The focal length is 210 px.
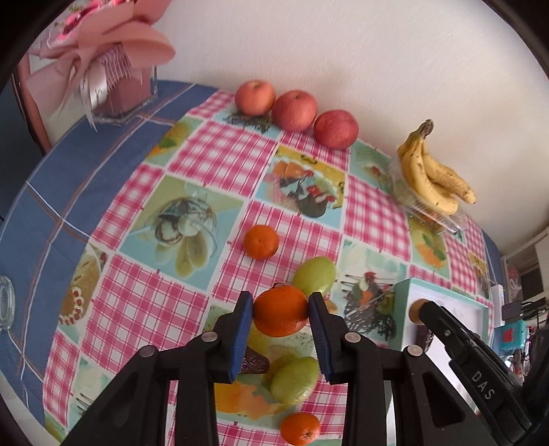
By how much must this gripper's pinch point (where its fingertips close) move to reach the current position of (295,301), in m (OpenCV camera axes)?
(0.010, -0.001, -0.015)

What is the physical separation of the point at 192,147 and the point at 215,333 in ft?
0.890

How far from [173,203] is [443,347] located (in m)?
0.446

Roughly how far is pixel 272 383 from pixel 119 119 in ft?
1.486

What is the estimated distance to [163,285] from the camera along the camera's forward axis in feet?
0.612

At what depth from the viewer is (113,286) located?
169mm

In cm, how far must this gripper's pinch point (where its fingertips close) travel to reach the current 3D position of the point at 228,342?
6.1

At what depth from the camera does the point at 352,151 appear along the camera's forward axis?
0.357 meters

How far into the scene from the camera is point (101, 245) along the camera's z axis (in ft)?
0.591

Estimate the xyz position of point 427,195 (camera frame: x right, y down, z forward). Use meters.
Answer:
(0.234, -0.072, 0.264)

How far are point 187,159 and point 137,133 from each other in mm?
127

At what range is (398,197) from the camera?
298 mm

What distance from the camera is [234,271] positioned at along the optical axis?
0.698 feet

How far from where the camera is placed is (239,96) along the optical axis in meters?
0.292

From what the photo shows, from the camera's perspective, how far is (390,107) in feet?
0.994

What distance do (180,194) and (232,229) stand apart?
3.12 inches

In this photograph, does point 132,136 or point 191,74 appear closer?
point 132,136

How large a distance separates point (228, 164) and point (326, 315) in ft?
0.773

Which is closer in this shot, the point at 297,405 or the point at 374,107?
the point at 297,405

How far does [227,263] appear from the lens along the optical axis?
0.214m

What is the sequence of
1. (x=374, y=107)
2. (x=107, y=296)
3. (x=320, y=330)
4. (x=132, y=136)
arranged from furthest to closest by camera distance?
(x=374, y=107)
(x=132, y=136)
(x=107, y=296)
(x=320, y=330)

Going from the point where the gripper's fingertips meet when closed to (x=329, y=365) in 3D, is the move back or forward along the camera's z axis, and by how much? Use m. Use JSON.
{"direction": "back", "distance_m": 0.067}

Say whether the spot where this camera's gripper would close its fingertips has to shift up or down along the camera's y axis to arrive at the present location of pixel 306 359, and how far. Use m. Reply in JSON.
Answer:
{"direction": "down", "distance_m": 0.073}

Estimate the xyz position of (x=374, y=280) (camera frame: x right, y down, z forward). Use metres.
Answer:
(0.125, 0.050, 0.249)

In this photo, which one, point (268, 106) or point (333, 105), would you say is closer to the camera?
point (268, 106)

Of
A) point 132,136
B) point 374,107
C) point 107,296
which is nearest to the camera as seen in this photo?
point 107,296

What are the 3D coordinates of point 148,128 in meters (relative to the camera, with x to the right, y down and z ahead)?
(-0.215, -0.187, 0.264)
